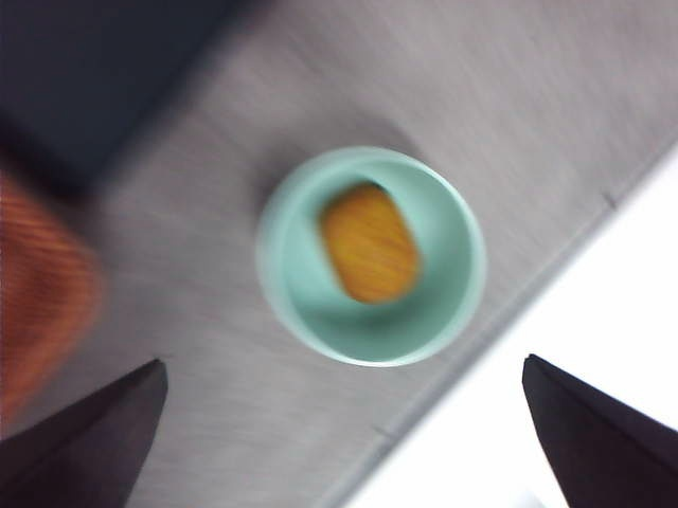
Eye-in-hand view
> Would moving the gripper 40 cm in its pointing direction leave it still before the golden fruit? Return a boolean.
False
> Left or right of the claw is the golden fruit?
Right.
